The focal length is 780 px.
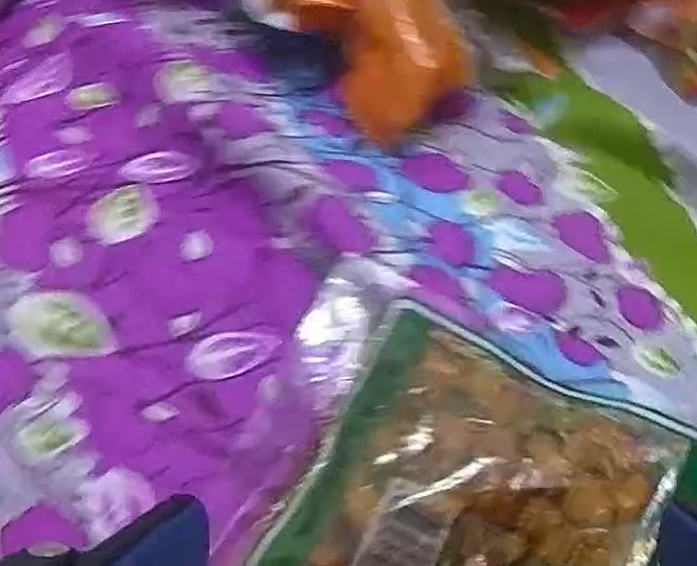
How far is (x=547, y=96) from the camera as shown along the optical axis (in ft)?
1.018

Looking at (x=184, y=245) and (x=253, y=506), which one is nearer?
(x=253, y=506)

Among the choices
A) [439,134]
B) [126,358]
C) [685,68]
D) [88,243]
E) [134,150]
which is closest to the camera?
[126,358]

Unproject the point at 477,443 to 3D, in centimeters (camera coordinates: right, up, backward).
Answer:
(3.2, -4.0, -19.1)

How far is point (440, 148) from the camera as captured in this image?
29.3 cm

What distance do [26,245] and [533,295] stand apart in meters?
0.161

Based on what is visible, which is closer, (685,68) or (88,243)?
(88,243)

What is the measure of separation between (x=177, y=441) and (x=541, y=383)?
9.9cm

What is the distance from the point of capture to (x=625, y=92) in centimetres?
32.8

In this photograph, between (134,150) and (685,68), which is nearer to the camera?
(134,150)

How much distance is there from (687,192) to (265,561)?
0.214 metres

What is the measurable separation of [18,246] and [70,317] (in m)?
0.034

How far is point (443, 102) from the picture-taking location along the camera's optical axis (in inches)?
12.09

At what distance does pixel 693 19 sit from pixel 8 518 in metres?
0.344

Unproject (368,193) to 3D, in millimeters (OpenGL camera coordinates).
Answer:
(7, 31, -268)

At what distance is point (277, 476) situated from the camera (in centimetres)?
19.0

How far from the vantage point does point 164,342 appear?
217mm

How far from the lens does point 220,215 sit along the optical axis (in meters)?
0.248

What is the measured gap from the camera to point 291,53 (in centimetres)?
32.7

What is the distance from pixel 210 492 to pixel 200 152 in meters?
0.119

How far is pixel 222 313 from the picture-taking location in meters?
0.223

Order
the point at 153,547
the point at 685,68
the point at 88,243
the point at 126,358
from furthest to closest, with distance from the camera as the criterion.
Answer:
the point at 685,68, the point at 88,243, the point at 126,358, the point at 153,547

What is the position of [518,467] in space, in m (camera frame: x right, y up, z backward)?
(0.042, -0.046, -0.187)
